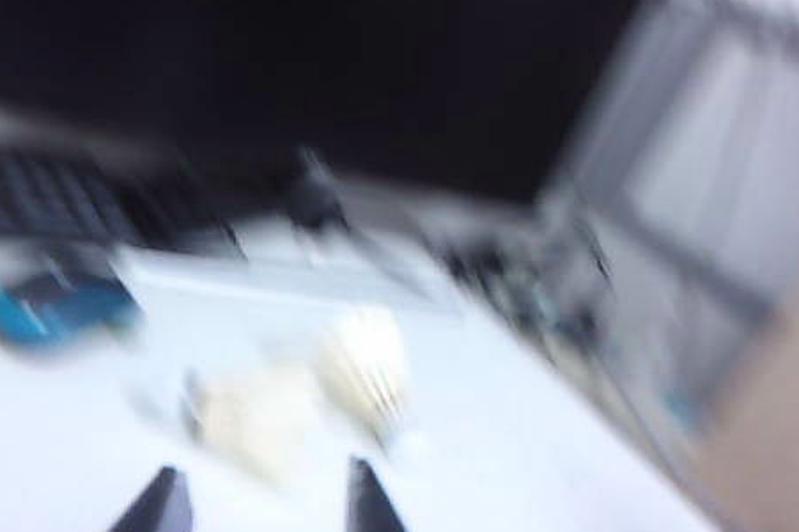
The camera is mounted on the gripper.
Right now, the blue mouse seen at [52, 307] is 37.1 cm from the gripper tips.
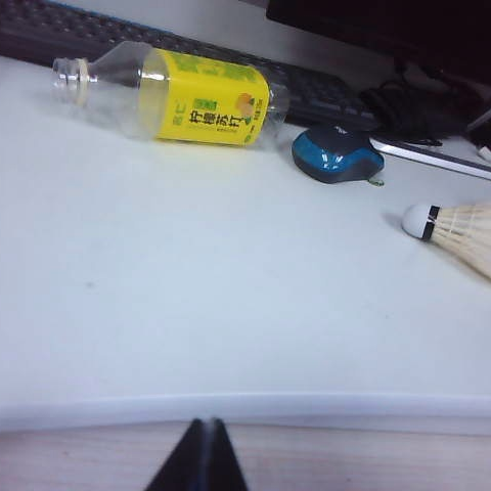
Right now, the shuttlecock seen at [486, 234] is 29.8 cm from the gripper tips.
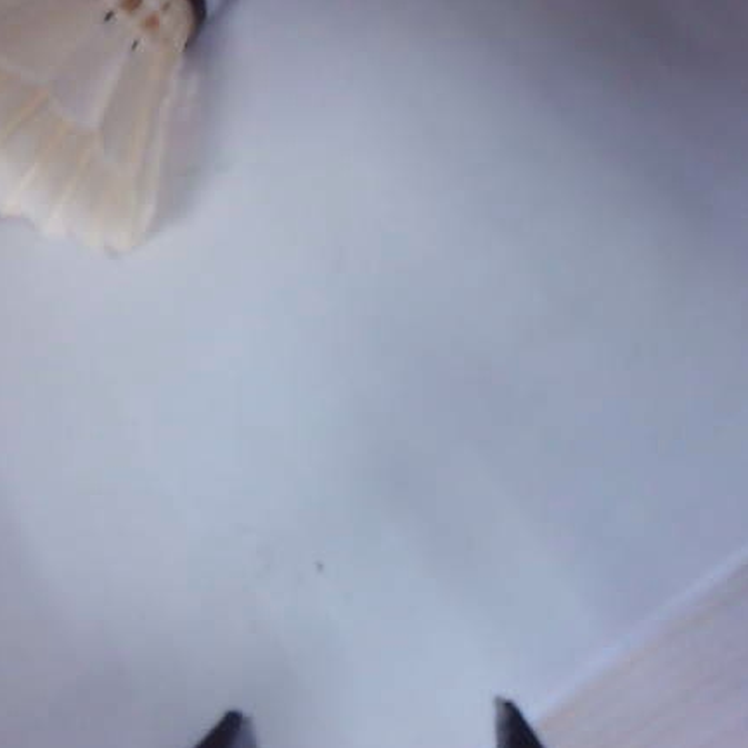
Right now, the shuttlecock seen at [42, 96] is 14.5 cm from the gripper tips.
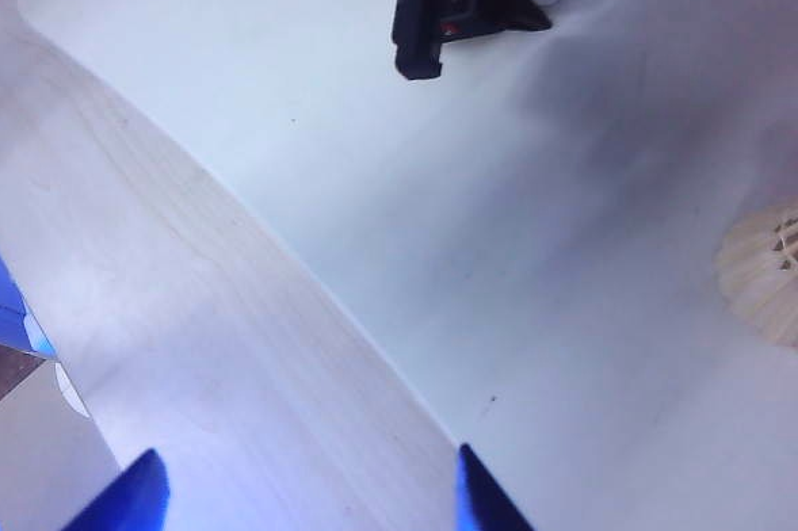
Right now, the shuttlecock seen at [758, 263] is 22.3 cm from the gripper tips.
